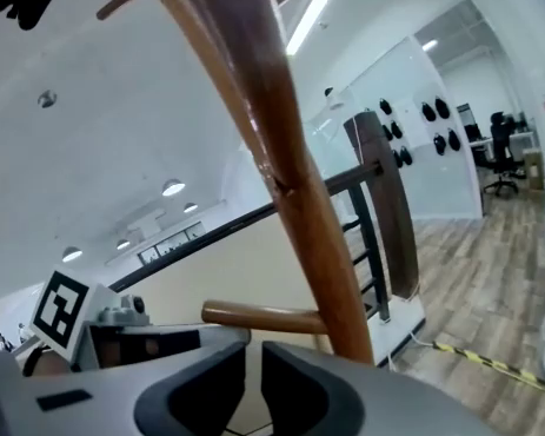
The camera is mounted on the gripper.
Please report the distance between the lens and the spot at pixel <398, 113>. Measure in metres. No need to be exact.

Somewhere near 2.18 metres.

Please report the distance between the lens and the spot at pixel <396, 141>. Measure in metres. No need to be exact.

Somewhere near 2.42 metres.

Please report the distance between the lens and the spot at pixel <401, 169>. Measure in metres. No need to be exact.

Somewhere near 2.51 metres.

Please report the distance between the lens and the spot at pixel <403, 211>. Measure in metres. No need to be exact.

Somewhere near 0.94 metres.

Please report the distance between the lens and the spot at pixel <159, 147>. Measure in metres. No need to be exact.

Somewhere near 3.53 metres.

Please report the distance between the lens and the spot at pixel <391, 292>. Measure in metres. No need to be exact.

Somewhere near 1.09 metres.

